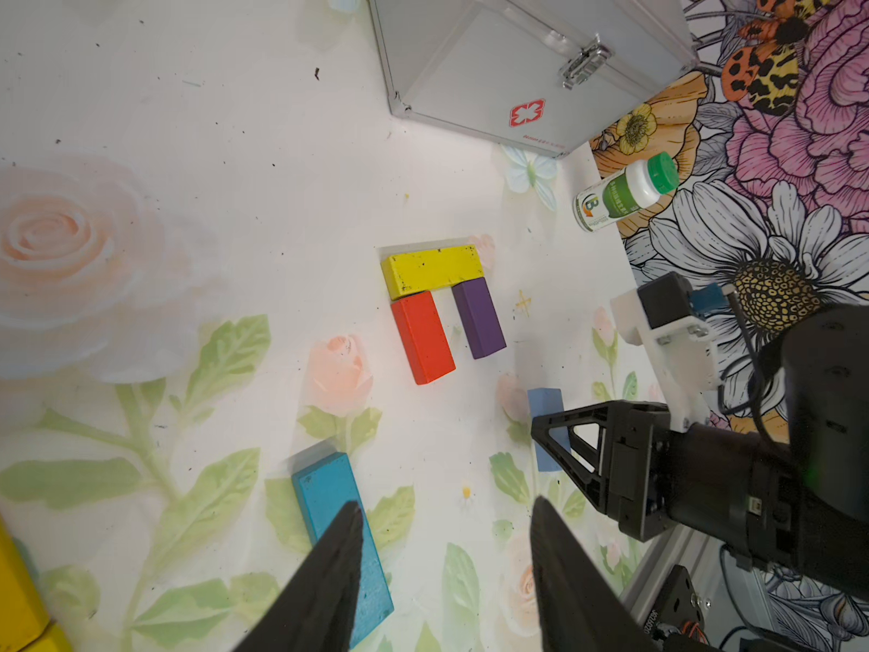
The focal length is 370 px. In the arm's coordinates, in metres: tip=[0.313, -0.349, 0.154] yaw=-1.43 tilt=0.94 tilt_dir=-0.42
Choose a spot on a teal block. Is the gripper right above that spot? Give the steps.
Teal block: pixel (330, 496)
Going straight down, the gripper lands at: (303, 473)
Gap right in the image ≈ 0.016 m
Gap up in the image ≈ -0.013 m
Image right, in the arm's axes = (cos(yaw), sin(yaw)) = (cos(-1.43), sin(-1.43)) = (0.140, -0.990)
Image up, in the arm's axes = (-sin(yaw), cos(yaw)) = (0.990, 0.140)
Move = gap right * image right + gap up * image up = 0.016 * (0.140, -0.990) + (-0.013) * (0.990, 0.140) = (-0.011, -0.018) m
Target = tip + move = (0.313, -0.349) + (-0.011, -0.018) = (0.302, -0.367) m
Length of the move = sqrt((-0.011)^2 + (-0.018)^2) = 0.021 m
Lined up (within 0.02 m)? 0.021 >= 0.02, so no
